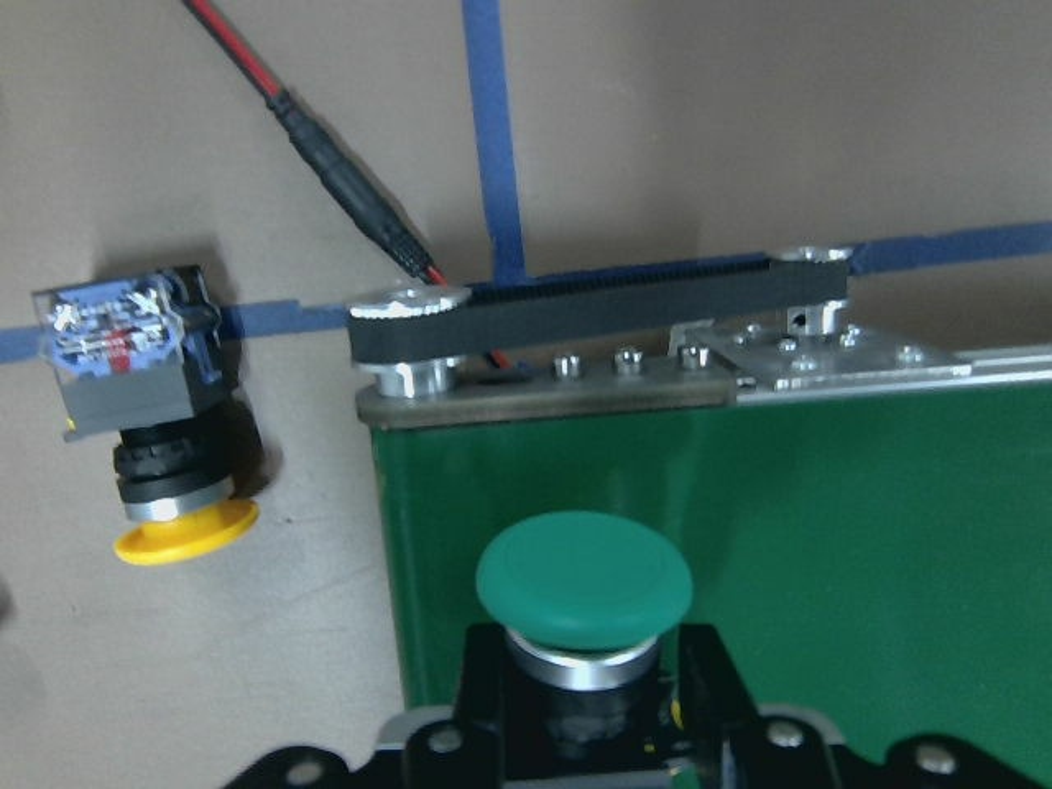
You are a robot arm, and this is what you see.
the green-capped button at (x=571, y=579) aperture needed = 39 mm
